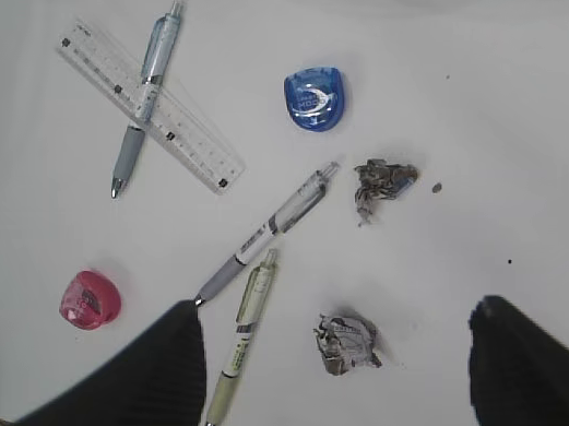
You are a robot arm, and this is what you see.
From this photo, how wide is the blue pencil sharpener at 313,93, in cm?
3.7 centimeters
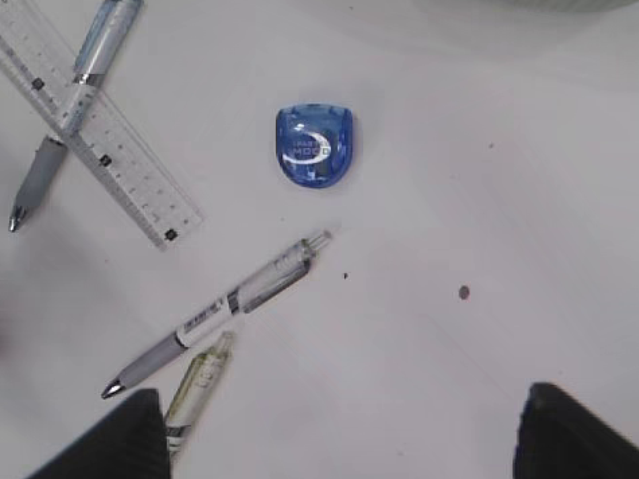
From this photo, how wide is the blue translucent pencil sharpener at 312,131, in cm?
3.6 centimeters
